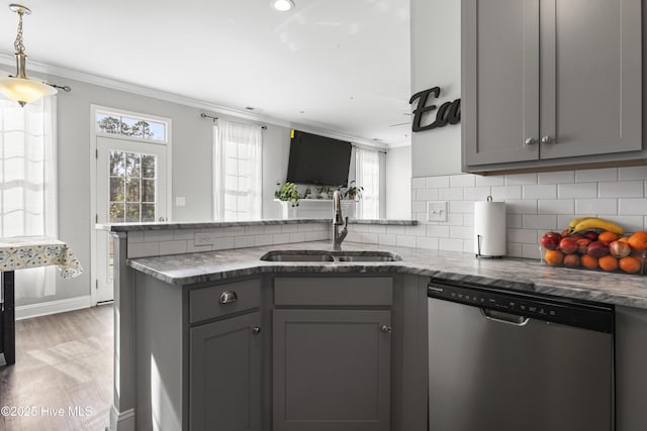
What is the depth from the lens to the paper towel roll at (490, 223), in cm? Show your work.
Edges: (490, 196), (490, 258)
Real size across the view ≈ 31.2 cm
Size in the image = 258 - 196 = 62 px
Focal length ≈ 360 px
Distance from the camera = focal length · real size / size in the image = 360 · 31.2 / 62 = 181.2 cm
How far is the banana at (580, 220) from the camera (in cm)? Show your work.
Edges: (569, 229), (592, 216)
Real size across the view ≈ 11.6 cm
Size in the image = √((592 - 569)² + (229 - 216)²) = 26 px
Distance from the camera = focal length · real size / size in the image = 360 · 11.6 / 26 = 160.6 cm
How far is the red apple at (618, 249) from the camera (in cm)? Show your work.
Edges: (609, 249), (630, 249)
Real size across the view ≈ 8.2 cm
Size in the image = 630 - 609 = 21 px
Distance from the camera = focal length · real size / size in the image = 360 · 8.2 / 21 = 140.6 cm
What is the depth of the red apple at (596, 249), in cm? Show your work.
Edges: (586, 250), (609, 250)
Real size across the view ≈ 8.7 cm
Size in the image = 609 - 586 = 23 px
Distance from the camera = focal length · real size / size in the image = 360 · 8.7 / 23 = 136.2 cm
